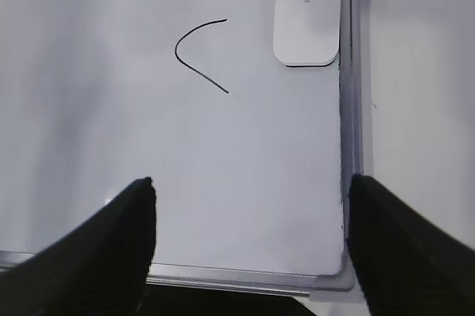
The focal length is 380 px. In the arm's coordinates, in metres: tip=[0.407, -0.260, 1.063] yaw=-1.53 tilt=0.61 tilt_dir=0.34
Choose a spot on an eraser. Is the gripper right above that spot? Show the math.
Eraser: at (309, 5)
Going straight down, the gripper lands at: (298, 187)
Offset right in the picture ≈ 0.017 m
Offset up in the picture ≈ 0.171 m
Picture right, in the arm's axes = (cos(yaw), sin(yaw)) = (cos(-1.53), sin(-1.53)) = (0.041, -0.999)
Picture up, in the arm's axes = (-sin(yaw), cos(yaw)) = (0.999, 0.041)
Move = offset right × picture right + offset up × picture up = 0.017 × (0.041, -0.999) + 0.171 × (0.999, 0.041) = (0.172, -0.010) m
Target = tip + move = (0.407, -0.260) + (0.172, -0.010) = (0.579, -0.270) m
Distance to move = √(0.172² + (-0.010)²) = 0.172 m
Lined up (within 0.02 m)? 0.172 ≥ 0.02, so no
